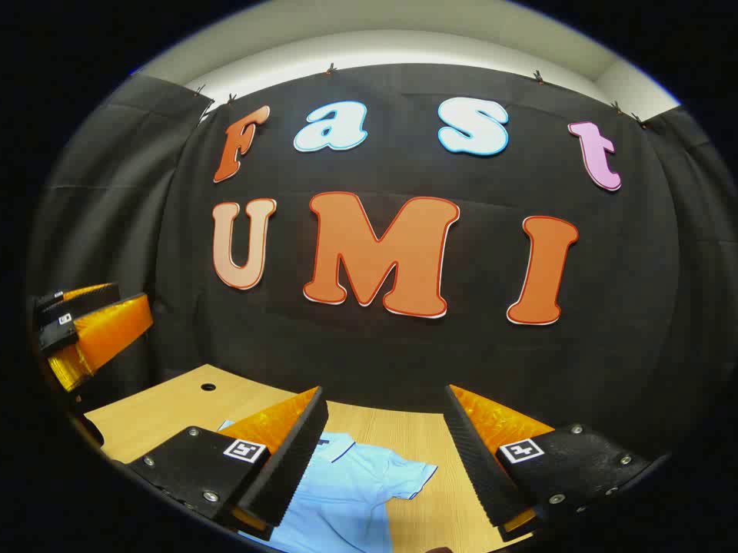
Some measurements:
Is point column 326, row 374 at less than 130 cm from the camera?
yes
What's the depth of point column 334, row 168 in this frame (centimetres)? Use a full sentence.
The distance between the lens and point column 334, row 168 is 57.9 cm.
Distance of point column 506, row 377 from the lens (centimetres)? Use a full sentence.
The depth of point column 506, row 377 is 52.6 cm.
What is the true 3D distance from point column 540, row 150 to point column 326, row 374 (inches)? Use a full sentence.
distance from point column 540, row 150 to point column 326, row 374 is roughly 36.3 in
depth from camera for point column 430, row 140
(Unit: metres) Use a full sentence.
Point column 430, row 140 is at a depth of 0.527 m.
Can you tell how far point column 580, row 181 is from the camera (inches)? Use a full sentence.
From the lens, point column 580, row 181 is about 17.3 in away.
